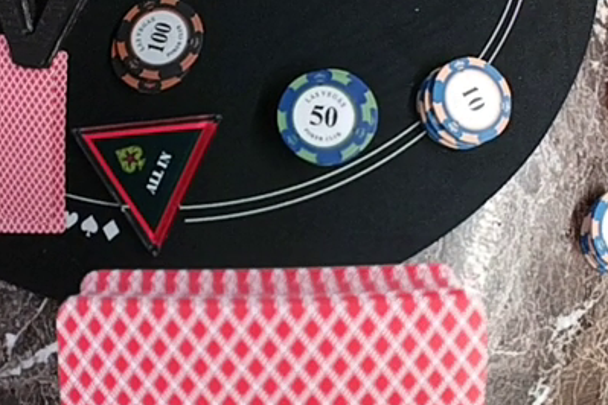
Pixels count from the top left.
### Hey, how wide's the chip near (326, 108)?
4.1 centimeters.

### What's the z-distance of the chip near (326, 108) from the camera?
21.8 centimeters.

